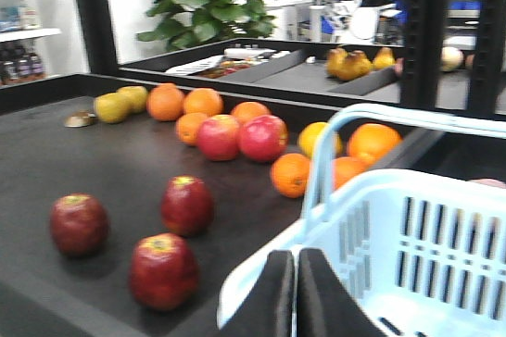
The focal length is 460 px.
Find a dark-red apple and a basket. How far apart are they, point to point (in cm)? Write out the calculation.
Dark-red apple: pixel (163, 280), depth ≈ 48.7 cm
Basket: pixel (460, 267), depth ≈ 47.0 cm
Difference in the image plane ≈ 30.7 cm
Depth difference = 48.7 − 47.0 = 1.7 cm
Total distance = √(difference in the image plane² + depth difference²) = √(30.7² + 1.7²) = 30.7 cm
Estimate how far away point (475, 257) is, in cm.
45.9
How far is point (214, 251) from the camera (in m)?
0.63
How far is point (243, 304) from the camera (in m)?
0.09
